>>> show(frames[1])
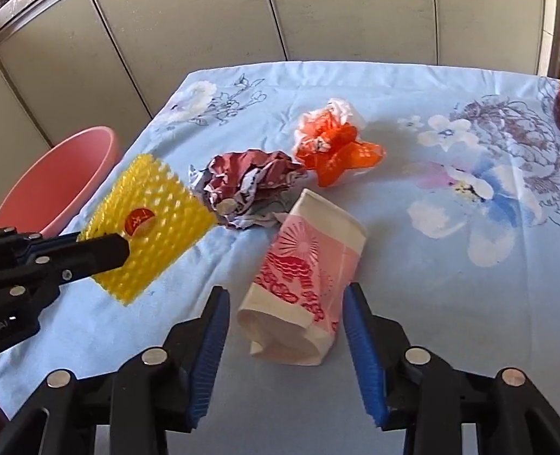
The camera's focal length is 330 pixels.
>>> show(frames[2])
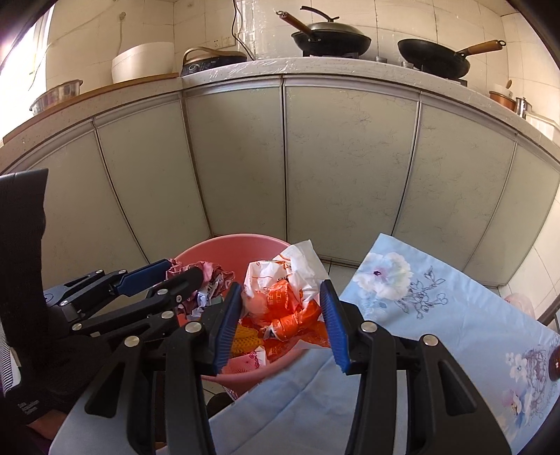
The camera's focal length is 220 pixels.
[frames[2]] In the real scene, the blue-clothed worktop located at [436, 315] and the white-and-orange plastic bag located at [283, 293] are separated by 235 mm, point to point.
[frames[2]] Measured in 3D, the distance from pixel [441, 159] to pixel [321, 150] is 383 mm.
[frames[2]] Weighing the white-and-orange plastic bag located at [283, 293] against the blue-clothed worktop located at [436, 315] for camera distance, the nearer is the white-and-orange plastic bag.
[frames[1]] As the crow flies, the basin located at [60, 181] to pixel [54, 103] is 535 mm.
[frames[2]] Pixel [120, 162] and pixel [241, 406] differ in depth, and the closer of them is pixel [241, 406].
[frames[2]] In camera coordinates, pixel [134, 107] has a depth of 450 mm.
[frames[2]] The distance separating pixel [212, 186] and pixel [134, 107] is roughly 455 mm.
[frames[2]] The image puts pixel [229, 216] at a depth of 914 mm.
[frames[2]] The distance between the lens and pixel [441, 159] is 489 mm.
